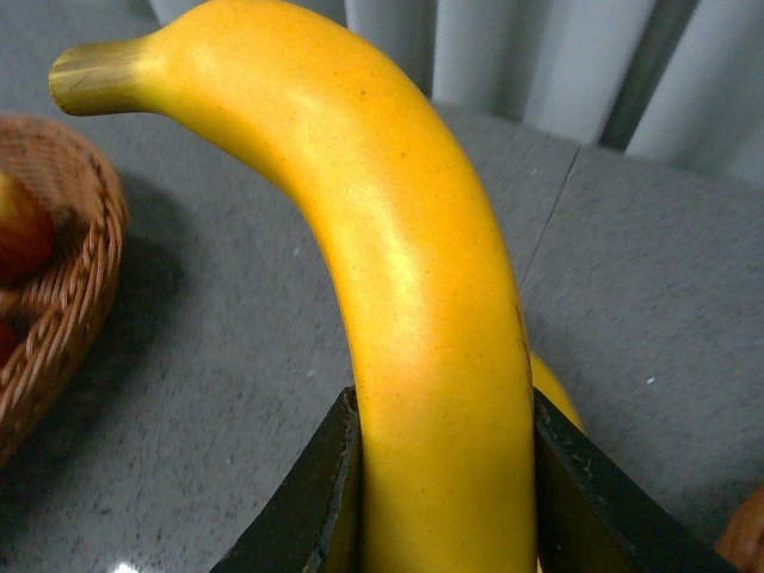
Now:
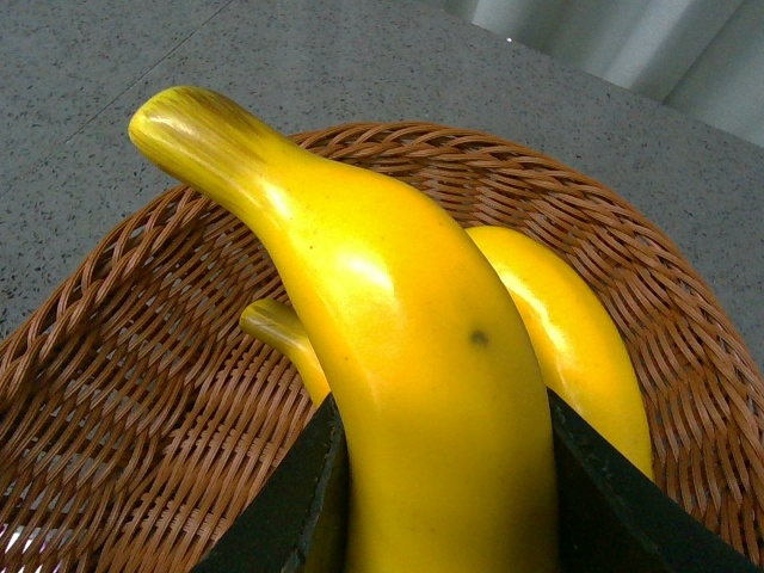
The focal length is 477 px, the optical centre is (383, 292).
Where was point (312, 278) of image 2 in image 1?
moved
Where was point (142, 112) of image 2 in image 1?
moved
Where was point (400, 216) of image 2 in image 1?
moved
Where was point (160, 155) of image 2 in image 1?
moved
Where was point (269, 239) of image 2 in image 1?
moved
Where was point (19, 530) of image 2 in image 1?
out of view
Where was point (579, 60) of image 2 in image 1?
out of view
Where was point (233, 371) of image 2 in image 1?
out of view
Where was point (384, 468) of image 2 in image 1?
moved
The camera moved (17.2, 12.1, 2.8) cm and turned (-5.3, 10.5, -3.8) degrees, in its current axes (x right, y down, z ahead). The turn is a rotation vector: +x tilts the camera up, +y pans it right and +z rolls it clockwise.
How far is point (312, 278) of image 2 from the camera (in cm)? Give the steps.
In image 1: it moved, so can't triangulate
Depth ≈ 8.0 cm
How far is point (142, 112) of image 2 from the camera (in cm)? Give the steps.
In image 1: it moved, so can't triangulate
Depth ≈ 9.1 cm
